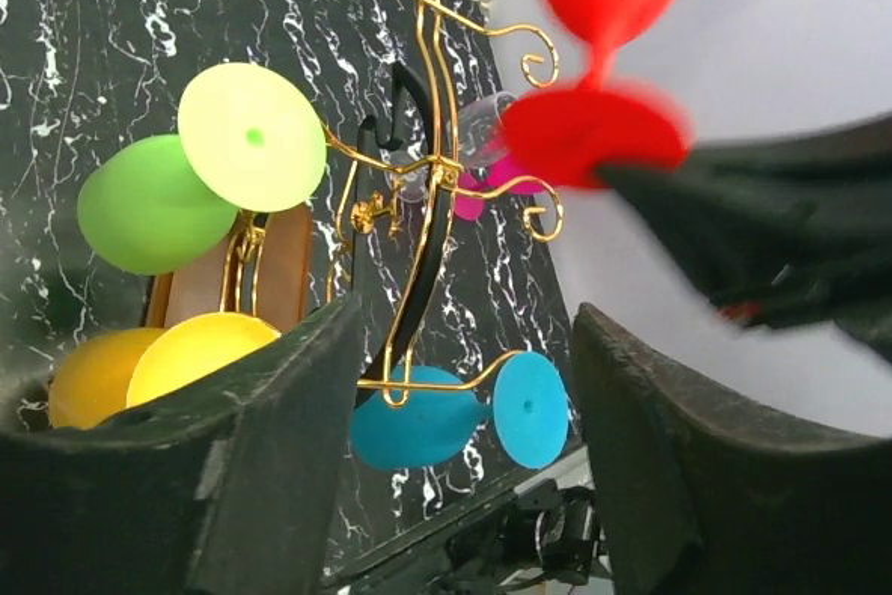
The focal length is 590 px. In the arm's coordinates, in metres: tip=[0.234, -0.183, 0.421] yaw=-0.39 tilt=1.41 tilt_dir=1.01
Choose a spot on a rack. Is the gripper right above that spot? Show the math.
Rack: at (433, 97)
Going straight down, the gripper lands at: (33, 444)
Error right in the picture ≈ 0.085 m
Error up in the picture ≈ 0.185 m
Picture right, in the arm's axes = (cos(yaw), sin(yaw)) = (cos(-0.39), sin(-0.39)) = (0.925, -0.380)
Picture up, in the arm's axes = (-sin(yaw), cos(yaw)) = (0.380, 0.925)
Move = error right × picture right + error up × picture up = 0.085 × (0.925, -0.380) + 0.185 × (0.380, 0.925) = (0.149, 0.139) m
Goal = tip + move = (0.234, -0.183) + (0.149, 0.139) = (0.383, -0.044) m
Distance to move = √(0.149² + 0.139²) = 0.204 m
Lined up (within 0.02 m)? 0.204 ≥ 0.02, so no
